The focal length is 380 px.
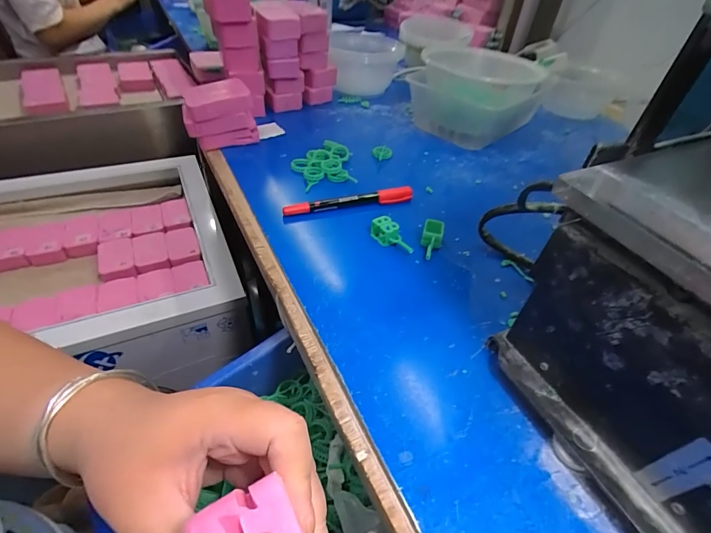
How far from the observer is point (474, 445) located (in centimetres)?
22.1

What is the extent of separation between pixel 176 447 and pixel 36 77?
106.1cm

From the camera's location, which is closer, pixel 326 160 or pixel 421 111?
pixel 326 160

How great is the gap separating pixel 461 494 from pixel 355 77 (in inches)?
22.96

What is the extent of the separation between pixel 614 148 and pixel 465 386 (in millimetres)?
162

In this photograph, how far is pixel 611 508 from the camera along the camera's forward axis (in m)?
0.201

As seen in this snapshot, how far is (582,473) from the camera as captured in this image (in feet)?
0.701

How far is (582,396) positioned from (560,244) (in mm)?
93

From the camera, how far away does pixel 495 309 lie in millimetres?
302

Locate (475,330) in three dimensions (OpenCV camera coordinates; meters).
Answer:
(0.091, 0.048, 0.283)

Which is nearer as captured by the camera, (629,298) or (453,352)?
(629,298)

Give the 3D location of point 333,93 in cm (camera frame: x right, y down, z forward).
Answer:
(-3.5, -27.2, 58.9)

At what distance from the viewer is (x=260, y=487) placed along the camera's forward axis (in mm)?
138

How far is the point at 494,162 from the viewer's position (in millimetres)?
488

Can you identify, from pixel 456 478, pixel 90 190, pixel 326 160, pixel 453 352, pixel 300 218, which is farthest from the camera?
pixel 90 190

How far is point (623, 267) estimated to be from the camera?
17.5cm

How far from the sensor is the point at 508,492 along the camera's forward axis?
20.4 centimetres

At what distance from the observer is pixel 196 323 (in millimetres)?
489

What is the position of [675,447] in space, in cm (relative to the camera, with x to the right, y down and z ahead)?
(15.0, 8.5, 17.6)

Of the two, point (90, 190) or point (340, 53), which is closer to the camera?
point (340, 53)

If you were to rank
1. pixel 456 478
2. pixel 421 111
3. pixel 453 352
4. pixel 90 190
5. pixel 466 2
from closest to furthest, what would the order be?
pixel 456 478 < pixel 453 352 < pixel 421 111 < pixel 90 190 < pixel 466 2

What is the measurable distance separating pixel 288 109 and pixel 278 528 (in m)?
0.538

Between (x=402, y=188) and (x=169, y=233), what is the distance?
390 mm
